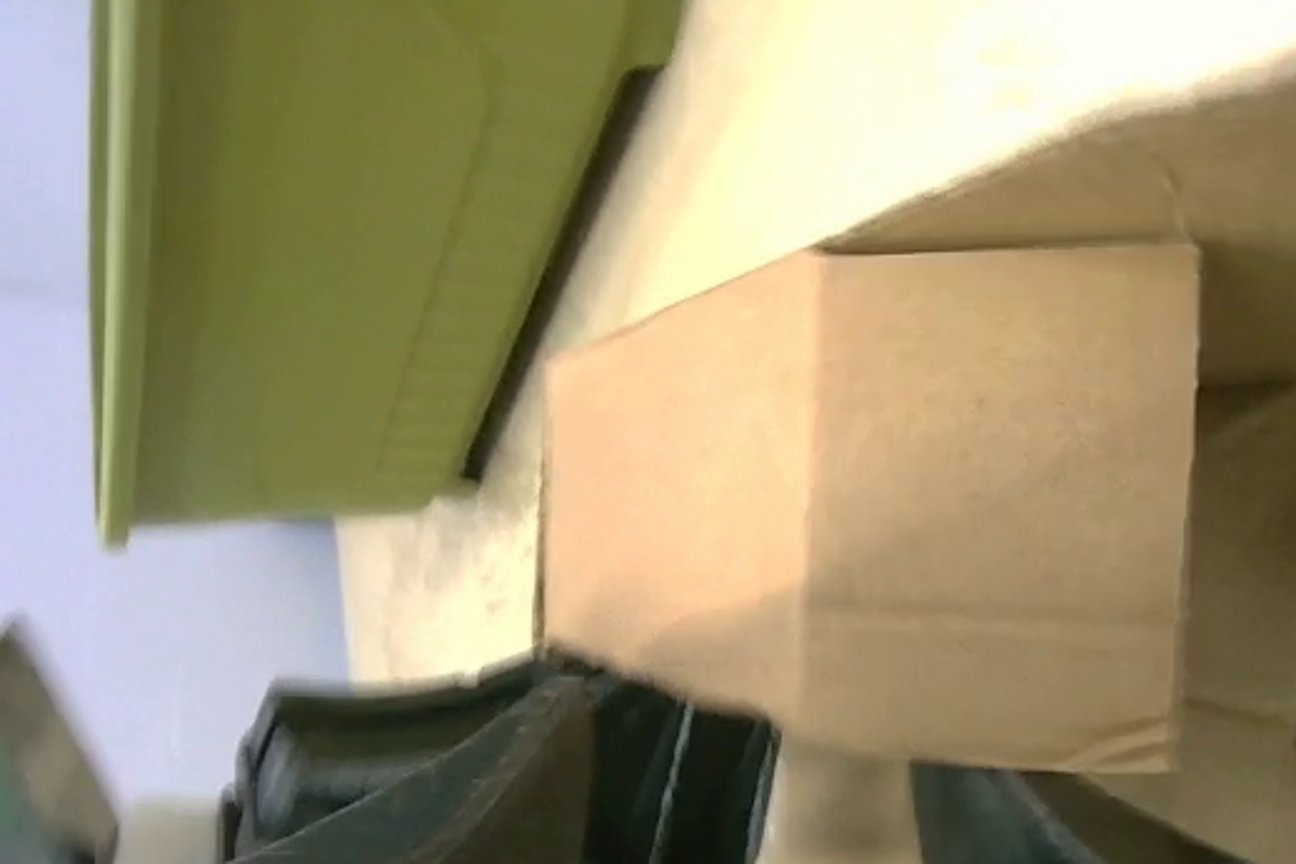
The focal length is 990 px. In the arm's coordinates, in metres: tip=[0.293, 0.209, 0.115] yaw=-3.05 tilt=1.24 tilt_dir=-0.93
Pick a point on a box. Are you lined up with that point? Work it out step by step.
Box: at (910, 493)
Going straight down, the gripper lands at: (744, 700)
Offset right in the image ≈ 0.047 m
Offset up in the image ≈ 0.025 m
Image right, in the arm's axes = (cos(yaw), sin(yaw)) = (cos(-3.05), sin(-3.05)) = (-0.996, -0.091)
Image up, in the arm's axes = (-sin(yaw), cos(yaw)) = (0.091, -0.996)
Move = offset right × image right + offset up × image up = 0.047 × (-0.996, -0.091) + 0.025 × (0.091, -0.996) = (-0.045, -0.029) m
Target = tip + move = (0.293, 0.209) + (-0.045, -0.029) = (0.248, 0.180) m
Distance to move = √((-0.045)² + (-0.029)²) = 0.054 m
Lined up (within 0.02 m)? 0.054 ≥ 0.02, so no
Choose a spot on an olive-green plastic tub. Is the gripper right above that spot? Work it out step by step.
Olive-green plastic tub: at (343, 153)
Going straight down, the gripper lands at: (744, 700)
Offset right in the image ≈ -0.207 m
Offset up in the image ≈ 0.170 m
Image right, in the arm's axes = (cos(yaw), sin(yaw)) = (cos(-3.05), sin(-3.05)) = (-0.996, -0.091)
Image up, in the arm's axes = (-sin(yaw), cos(yaw)) = (0.091, -0.996)
Move = offset right × image right + offset up × image up = -0.207 × (-0.996, -0.091) + 0.170 × (0.091, -0.996) = (0.222, -0.150) m
Target = tip + move = (0.293, 0.209) + (0.222, -0.150) = (0.515, 0.059) m
Distance to move = √(0.222² + (-0.150)²) = 0.268 m
Lined up (within 0.02 m)? 0.268 ≥ 0.02, so no
